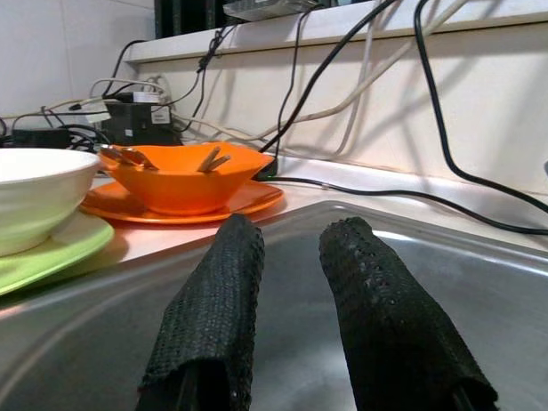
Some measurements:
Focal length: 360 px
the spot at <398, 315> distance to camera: 65 mm.
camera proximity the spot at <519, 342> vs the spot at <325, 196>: The spot at <519, 342>.
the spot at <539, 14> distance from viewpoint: 329 mm.
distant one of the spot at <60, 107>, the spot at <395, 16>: The spot at <60, 107>.
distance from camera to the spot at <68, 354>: 218 mm.
